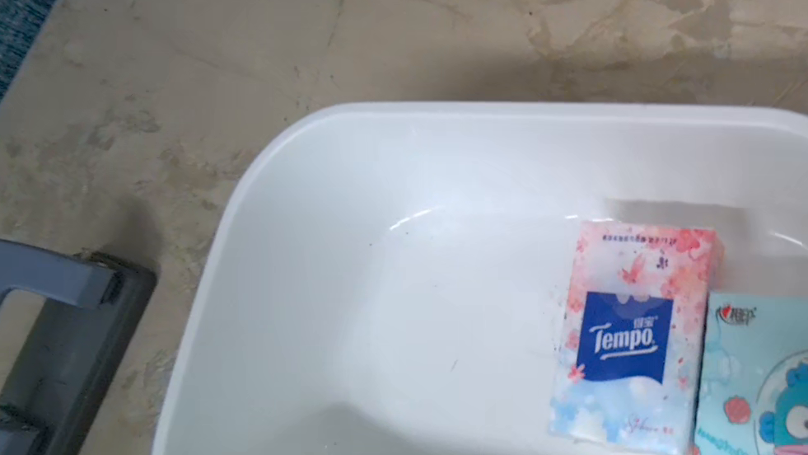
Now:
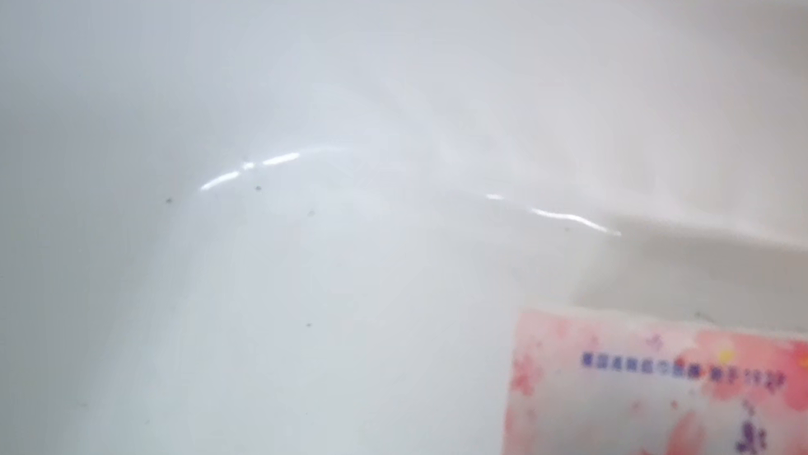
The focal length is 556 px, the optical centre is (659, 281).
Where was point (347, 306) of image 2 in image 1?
[453, 270]
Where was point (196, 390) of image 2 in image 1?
[394, 320]
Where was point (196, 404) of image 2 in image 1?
[394, 326]
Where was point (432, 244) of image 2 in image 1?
[485, 236]
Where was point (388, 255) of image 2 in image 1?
[468, 245]
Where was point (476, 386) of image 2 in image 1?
[510, 293]
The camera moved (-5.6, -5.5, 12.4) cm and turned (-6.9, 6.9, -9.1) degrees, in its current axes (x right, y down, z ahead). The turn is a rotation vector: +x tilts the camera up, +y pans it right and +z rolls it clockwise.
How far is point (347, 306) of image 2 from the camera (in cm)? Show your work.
Match in image 1: (453, 270)
Lens distortion: small
Without the rotation = (453, 270) rotated by (6.9, -6.9, 9.1) degrees = (380, 160)
Shift in y = 160 − 306 = -146 px
Pixels from centre = 160 − 281 = -121 px
Depth = (focal length × move down − pixels from centre × move ahead) / shift = (556 × (-5.5) − (-121) × 12.4) / (-146) = (-3058 − (-1500.4)) / (-146) = -1557.6 / (-146) = 10.7 cm
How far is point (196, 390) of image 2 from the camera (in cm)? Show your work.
Match in image 1: (394, 320)
Lens distortion: small
Without the rotation = (394, 320) rotated by (6.9, -6.9, 9.1) degrees = (308, 202)
Shift in y = 202 − 390 = -188 px
Pixels from centre = 202 − 281 = -79 px
Depth = (focal length × move down − pixels from centre × move ahead) / shift = (556 × (-5.5) − (-79) × 12.4) / (-188) = (-3058 − (-979.6)) / (-188) = -2078.4 / (-188) = 11.1 cm
